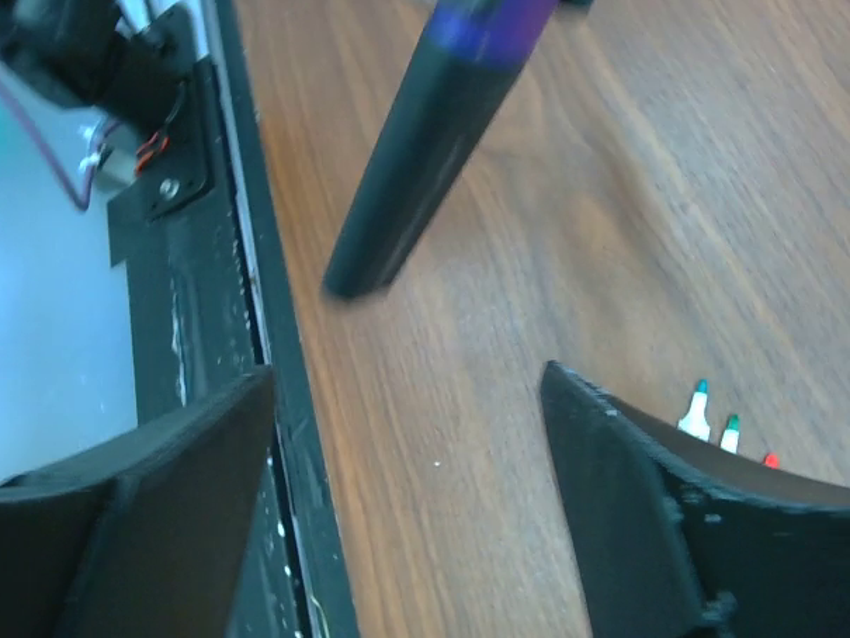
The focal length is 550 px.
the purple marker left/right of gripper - right
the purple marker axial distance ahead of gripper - 1.1 centimetres
